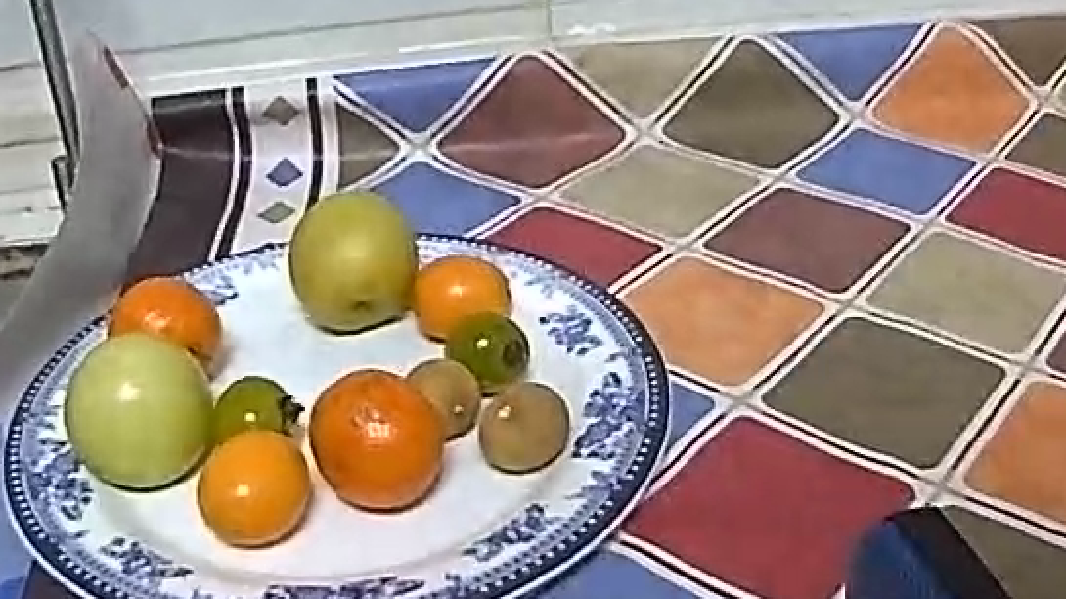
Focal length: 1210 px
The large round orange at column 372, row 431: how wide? That'd be about 43 mm.
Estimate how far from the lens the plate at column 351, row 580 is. Its depth is about 327 mm.
